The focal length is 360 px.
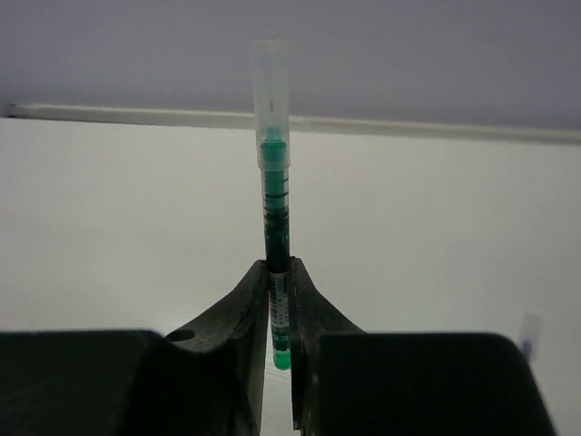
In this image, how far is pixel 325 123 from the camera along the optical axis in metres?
0.518

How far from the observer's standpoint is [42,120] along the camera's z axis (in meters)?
0.657

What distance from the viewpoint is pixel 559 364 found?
33.4 cm

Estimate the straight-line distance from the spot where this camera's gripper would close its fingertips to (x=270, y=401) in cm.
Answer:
27.4

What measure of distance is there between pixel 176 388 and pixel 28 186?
697 mm

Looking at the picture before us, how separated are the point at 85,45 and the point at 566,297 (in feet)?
2.163

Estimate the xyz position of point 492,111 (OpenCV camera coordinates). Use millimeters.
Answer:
(250, -137, 444)

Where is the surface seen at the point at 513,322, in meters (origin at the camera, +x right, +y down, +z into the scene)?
(0.222, 0.103, 0.357)

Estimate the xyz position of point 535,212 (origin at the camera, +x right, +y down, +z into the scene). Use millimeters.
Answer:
(274, -10, 401)

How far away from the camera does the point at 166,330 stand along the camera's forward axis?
1.401ft

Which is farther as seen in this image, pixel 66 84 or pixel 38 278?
pixel 66 84

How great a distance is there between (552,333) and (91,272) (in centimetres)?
54.7

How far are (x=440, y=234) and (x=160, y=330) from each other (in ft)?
1.145

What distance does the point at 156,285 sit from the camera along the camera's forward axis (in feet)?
1.497

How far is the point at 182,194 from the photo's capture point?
51.0cm

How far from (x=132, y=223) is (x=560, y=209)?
1.760 ft

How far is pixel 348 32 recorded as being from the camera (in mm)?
386

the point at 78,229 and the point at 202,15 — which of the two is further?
the point at 78,229

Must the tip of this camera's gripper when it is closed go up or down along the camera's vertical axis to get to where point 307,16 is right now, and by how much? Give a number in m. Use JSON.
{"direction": "up", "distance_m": 0.236}

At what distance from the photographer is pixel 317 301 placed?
0.322ft

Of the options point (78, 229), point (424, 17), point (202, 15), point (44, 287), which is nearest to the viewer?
point (424, 17)

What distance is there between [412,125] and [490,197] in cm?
14.1

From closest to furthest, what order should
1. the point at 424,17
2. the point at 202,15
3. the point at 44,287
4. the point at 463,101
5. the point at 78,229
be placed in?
the point at 424,17 → the point at 202,15 → the point at 463,101 → the point at 44,287 → the point at 78,229

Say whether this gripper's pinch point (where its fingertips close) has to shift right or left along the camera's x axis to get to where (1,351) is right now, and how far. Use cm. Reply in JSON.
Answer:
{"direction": "left", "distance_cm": 2.3}

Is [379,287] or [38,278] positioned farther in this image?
[38,278]

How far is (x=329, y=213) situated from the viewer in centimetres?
45.3

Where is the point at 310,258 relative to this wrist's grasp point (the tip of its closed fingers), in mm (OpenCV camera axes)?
(26, 26, 282)
